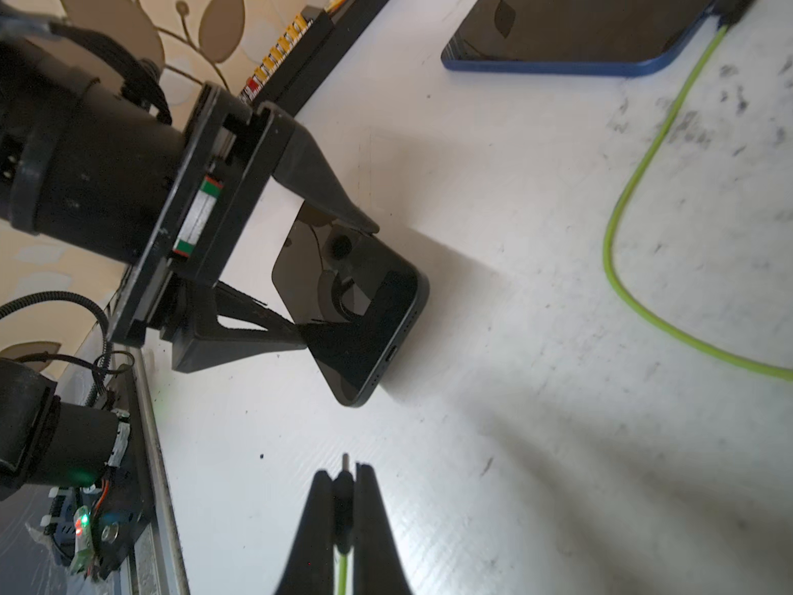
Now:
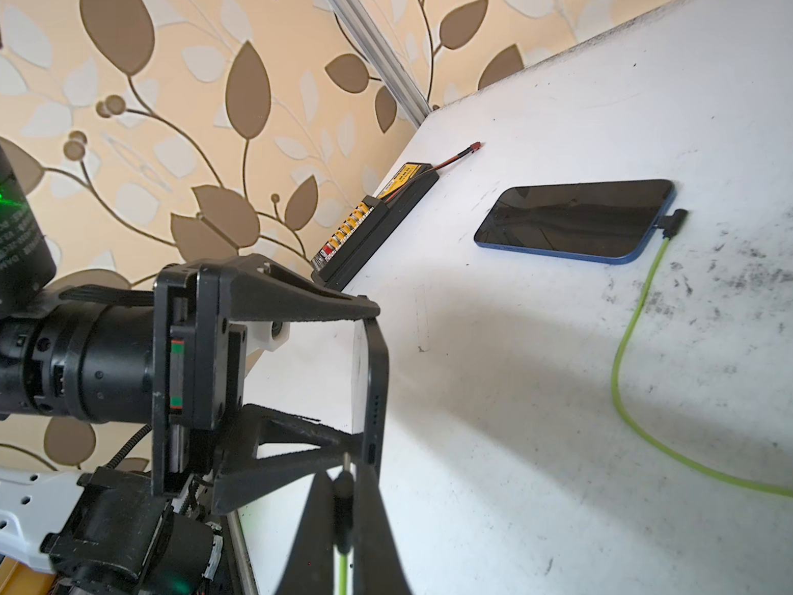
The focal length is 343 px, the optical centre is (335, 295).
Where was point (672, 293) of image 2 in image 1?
[714, 112]
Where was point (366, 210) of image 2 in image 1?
[303, 25]
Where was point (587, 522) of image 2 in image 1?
[543, 417]
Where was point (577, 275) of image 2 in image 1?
[576, 97]
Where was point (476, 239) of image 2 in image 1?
[445, 57]
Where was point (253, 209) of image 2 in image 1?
[151, 21]
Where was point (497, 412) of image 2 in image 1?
[446, 283]
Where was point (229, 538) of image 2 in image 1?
[139, 424]
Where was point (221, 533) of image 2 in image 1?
[128, 420]
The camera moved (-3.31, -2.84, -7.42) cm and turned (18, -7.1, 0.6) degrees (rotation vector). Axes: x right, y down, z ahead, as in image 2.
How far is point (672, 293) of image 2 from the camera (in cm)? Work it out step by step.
Match in image 1: (714, 112)
Lens distortion: small, but non-square pixels can throw off triangulation
Estimated depth ≈ 21.3 cm
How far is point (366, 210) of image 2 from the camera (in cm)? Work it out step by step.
Match in image 1: (303, 25)
Lens distortion: small, but non-square pixels can throw off triangulation
Estimated depth ≈ 54.4 cm
